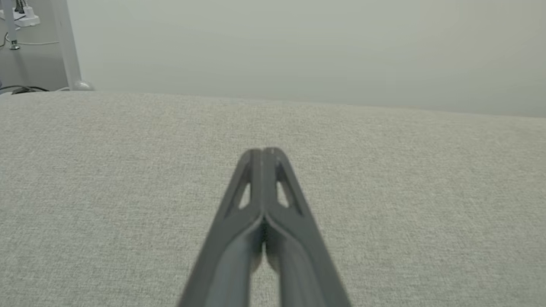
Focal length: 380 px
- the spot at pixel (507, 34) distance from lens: 0.661m.
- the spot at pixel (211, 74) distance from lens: 0.706m.
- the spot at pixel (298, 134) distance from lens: 0.402m.
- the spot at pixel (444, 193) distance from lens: 0.344m.
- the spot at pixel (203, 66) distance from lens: 0.696m.
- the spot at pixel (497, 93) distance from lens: 0.730m.
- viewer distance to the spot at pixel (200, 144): 0.370m.
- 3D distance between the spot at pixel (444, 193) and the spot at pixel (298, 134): 0.150m.
